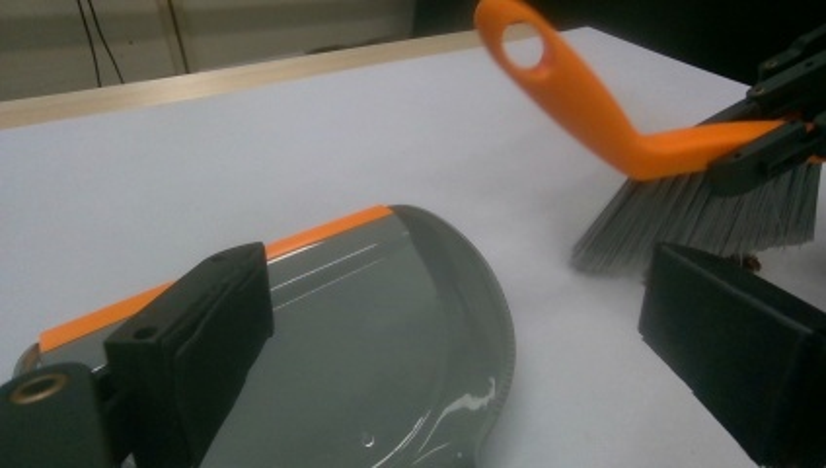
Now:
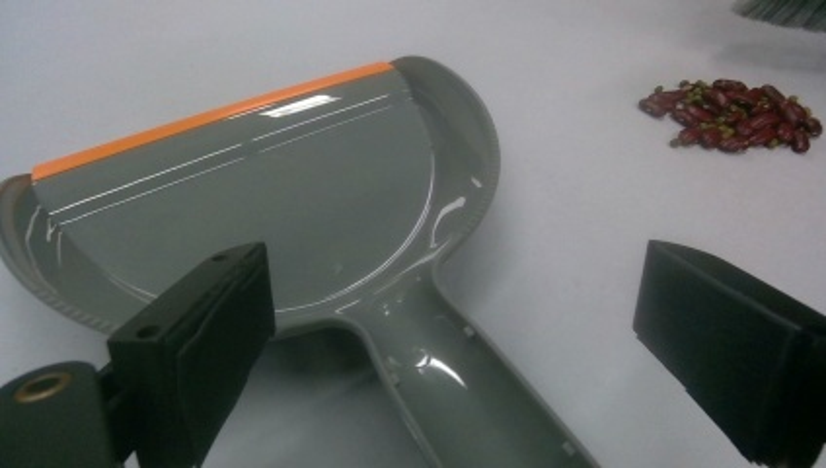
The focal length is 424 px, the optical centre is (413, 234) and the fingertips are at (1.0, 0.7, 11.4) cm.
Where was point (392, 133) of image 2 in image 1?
[400, 280]
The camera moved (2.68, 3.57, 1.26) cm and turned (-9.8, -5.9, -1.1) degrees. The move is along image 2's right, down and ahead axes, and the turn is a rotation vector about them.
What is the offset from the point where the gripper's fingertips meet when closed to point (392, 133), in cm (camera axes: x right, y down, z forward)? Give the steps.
Match in image 1: (400, 280)
Lens distortion: small
Without the rotation = (400, 280) rotated by (9.8, 5.9, 1.1) degrees = (444, 207)
Disparity in y = 207 - 133 = 74 px
Pixels from centre = 207 - 234 = -27 px
Depth = (focal length * move down - pixels from centre * move ahead) / disparity = (424 * 3.57 - (-27) * 1.26) / 74 = (1513.68 - (-34.02)) / 74 = 1547.7 / 74 = 20.9 cm
Right of the camera = (x - centre x) * depth / focal length = (392 - 413) * 20.9 / 424 = -1.0 cm
Down from the camera = (y - centre y) * depth / focal length = (133 - 234) * 20.9 / 424 = -5.0 cm
Offset = (right, down, depth) - fingertips = (-1.0, -5.0, 20.9) - (1.0, 0.7, 11.4) = (-2.0, -5.7, 9.5) cm
Between the fingers? no
